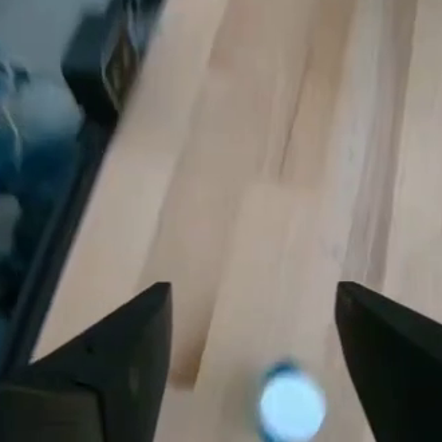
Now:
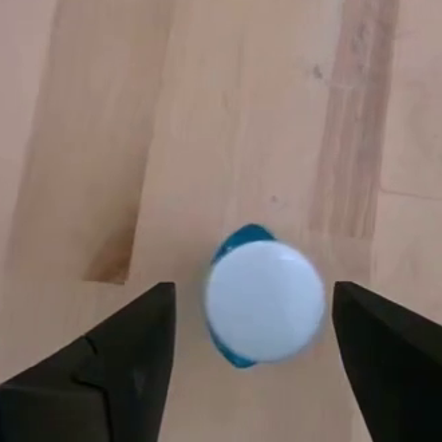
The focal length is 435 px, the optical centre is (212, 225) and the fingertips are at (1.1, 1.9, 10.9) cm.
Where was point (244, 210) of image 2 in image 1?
[280, 347]
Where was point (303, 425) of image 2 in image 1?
out of view
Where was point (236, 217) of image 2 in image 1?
[275, 351]
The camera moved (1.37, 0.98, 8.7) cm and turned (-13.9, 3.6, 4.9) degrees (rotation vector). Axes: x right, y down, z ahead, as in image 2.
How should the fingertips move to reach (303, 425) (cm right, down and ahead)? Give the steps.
Same point in image 1: out of view, so can't triangulate
Estimated depth ≈ 17.2 cm
Right of the camera = (x - centre x) × depth / focal length = (303 - 212) × 17.2 / 435 = 3.6 cm
Down from the camera = (y - centre y) × depth / focal length = (425 - 225) × 17.2 / 435 = 7.9 cm
From the fingertips = (right, down, depth) - fingertips = (3.6, 7.9, 17.2) - (1.1, 1.9, 10.9) = (2.5, 6.0, 6.3) cm
Between the fingers? no
